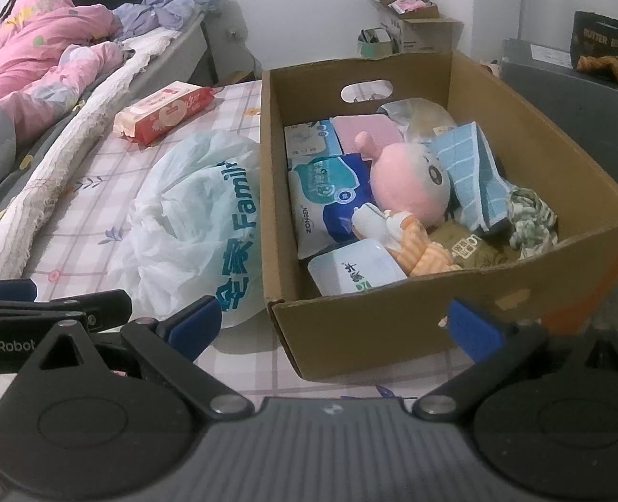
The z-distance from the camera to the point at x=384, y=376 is 0.27 m.
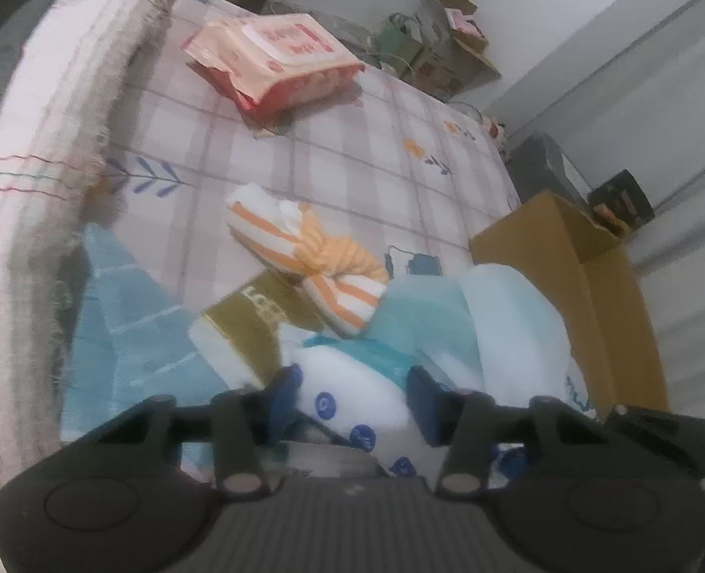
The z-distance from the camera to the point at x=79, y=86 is 0.16 m.
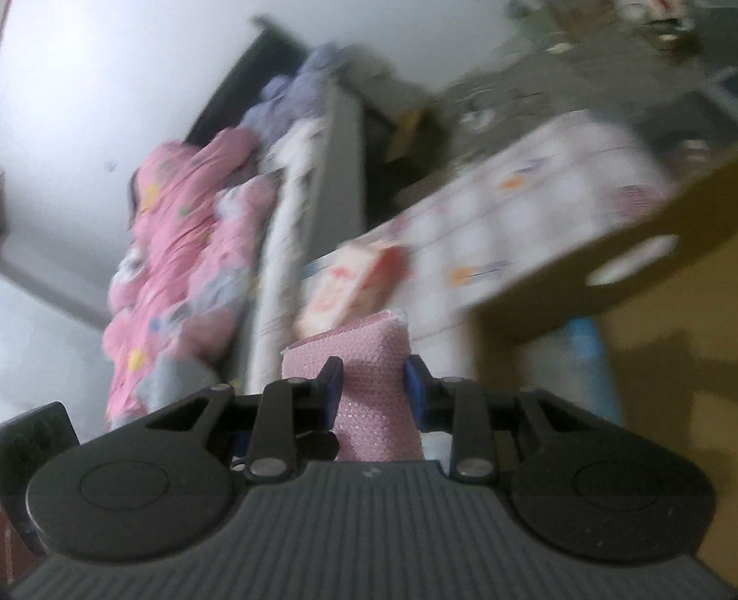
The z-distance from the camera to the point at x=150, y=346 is 1.18 m.
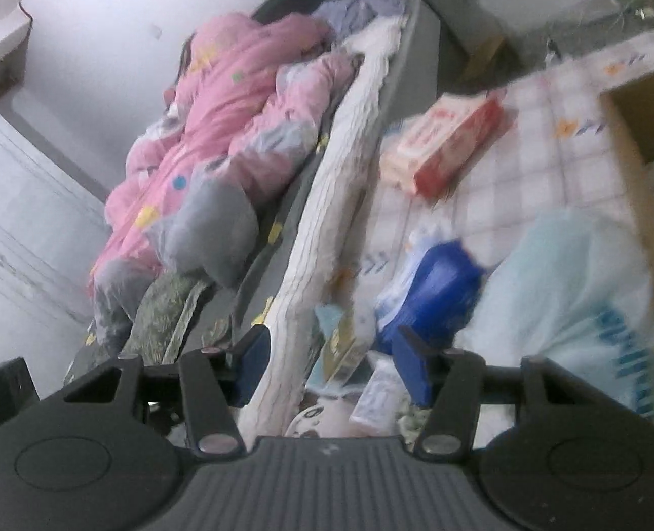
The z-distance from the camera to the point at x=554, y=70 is 0.45 m.
